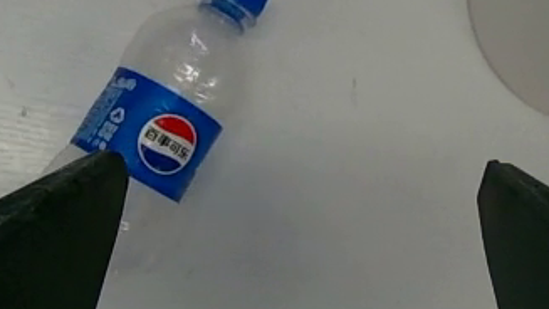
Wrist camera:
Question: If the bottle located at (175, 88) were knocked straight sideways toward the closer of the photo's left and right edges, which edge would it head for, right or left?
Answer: left

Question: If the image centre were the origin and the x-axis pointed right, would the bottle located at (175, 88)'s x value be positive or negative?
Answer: negative

